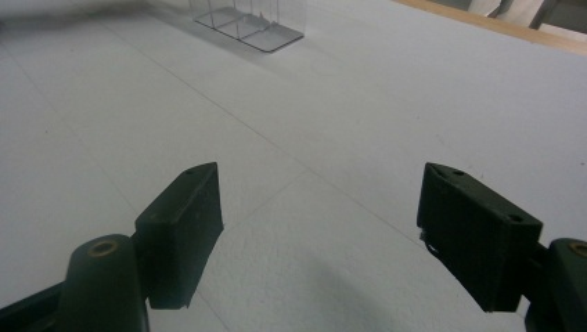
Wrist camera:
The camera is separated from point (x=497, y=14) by 184.7cm.
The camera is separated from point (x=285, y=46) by 30.3cm.
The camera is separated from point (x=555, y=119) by 23.0cm.
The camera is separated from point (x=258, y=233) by 16.0cm.
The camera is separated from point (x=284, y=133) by 21.5cm.
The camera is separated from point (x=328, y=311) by 13.5cm.
